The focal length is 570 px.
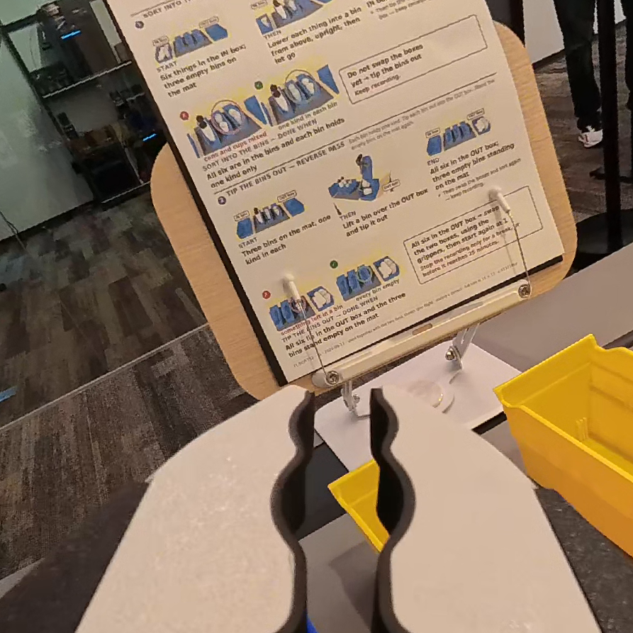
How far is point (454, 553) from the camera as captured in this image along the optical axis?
0.249 ft

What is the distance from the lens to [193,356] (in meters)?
2.75

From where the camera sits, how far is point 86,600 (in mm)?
70

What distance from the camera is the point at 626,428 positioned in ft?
1.55

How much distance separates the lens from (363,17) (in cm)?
52.2

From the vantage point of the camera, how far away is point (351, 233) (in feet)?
1.69

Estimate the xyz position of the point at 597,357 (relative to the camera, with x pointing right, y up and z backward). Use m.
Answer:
(0.246, -0.039, -0.485)

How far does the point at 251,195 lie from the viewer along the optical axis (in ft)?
1.65

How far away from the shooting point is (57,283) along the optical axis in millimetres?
4821

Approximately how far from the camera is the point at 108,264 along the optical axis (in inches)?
188.25
